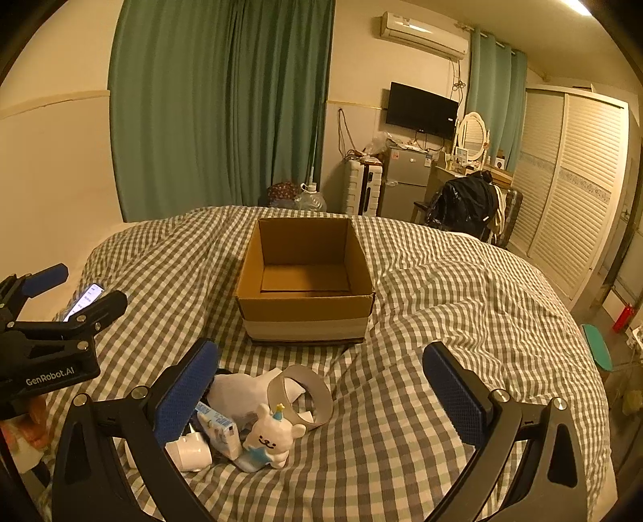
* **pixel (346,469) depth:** 6.3 inches.
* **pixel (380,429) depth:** 7.5 inches.
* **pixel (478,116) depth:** 71.0 inches.
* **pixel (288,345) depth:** 14.6 inches.
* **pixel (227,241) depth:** 20.9 inches.
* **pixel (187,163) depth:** 52.5 inches.
